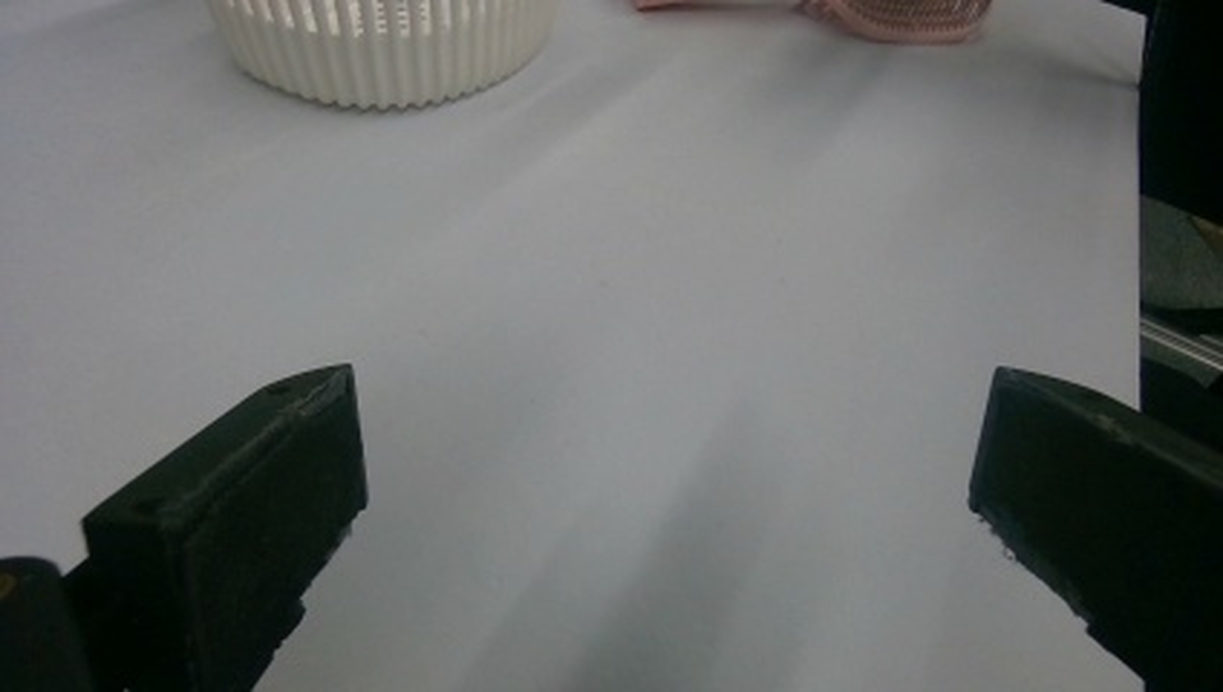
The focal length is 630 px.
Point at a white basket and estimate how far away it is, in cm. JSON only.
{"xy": [402, 53], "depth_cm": 22.7}
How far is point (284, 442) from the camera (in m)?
0.068
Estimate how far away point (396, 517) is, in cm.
15.3
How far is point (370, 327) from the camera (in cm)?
18.7
